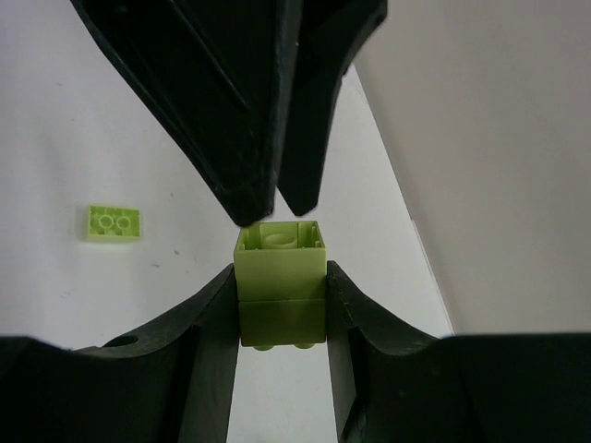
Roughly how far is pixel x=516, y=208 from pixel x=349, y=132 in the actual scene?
Somewhere around 12.6 inches.
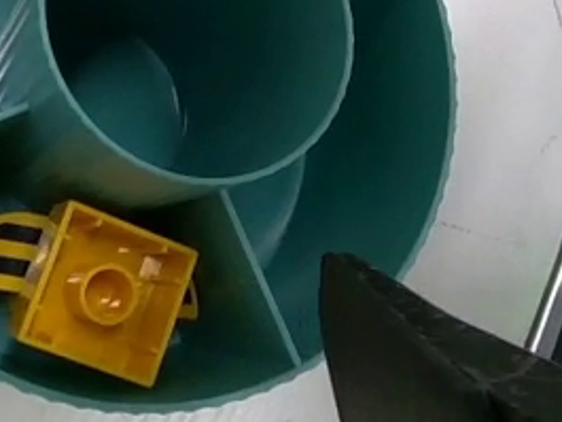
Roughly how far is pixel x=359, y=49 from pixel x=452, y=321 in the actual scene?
Somewhere around 5.2 inches.
